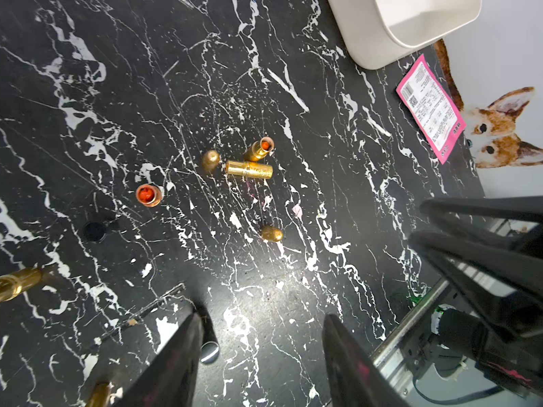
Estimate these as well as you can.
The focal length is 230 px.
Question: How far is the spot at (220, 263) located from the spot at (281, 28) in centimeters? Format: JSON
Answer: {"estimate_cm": 31.7}

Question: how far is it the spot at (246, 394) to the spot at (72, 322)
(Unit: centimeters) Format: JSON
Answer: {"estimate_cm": 21.3}

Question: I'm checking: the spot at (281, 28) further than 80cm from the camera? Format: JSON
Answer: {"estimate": false}

